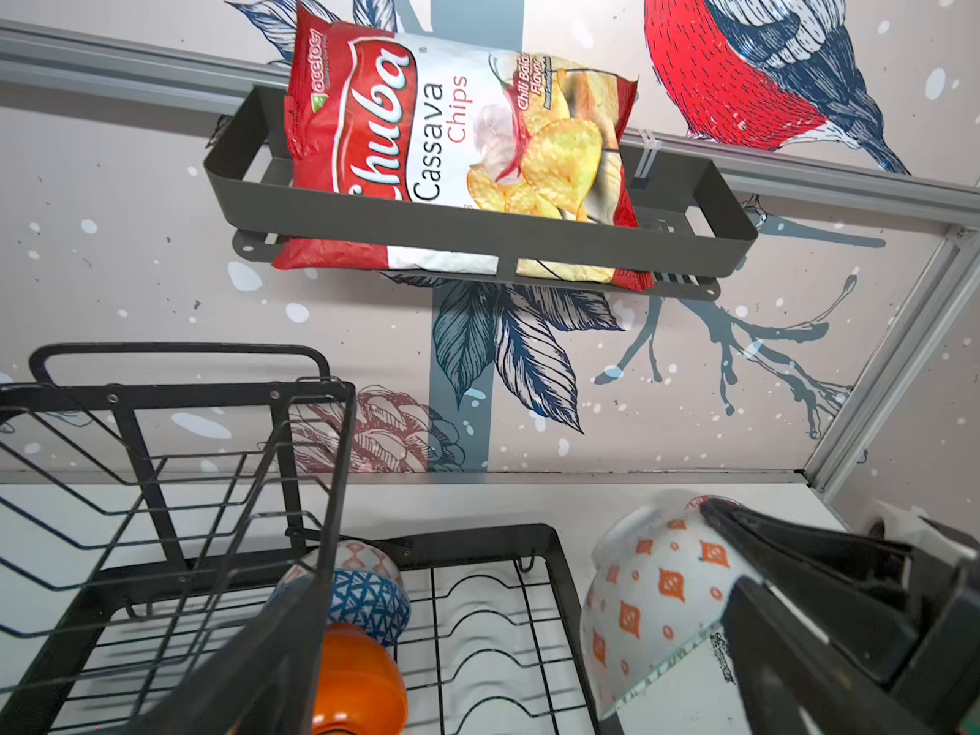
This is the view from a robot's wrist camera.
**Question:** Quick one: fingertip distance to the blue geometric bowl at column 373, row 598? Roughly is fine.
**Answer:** 0.30 m

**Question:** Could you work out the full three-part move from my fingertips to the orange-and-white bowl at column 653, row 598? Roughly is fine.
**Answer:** Right 0.06 m, then down 0.07 m, then forward 0.05 m

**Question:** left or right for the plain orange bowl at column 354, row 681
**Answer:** Left

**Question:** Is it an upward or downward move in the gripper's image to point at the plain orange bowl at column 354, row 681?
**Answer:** Down

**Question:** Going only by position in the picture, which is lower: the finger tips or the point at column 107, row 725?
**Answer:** The point at column 107, row 725

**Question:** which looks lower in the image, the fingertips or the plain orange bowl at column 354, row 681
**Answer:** The plain orange bowl at column 354, row 681

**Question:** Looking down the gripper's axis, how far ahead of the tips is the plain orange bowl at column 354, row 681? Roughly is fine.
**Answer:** 0.10 m

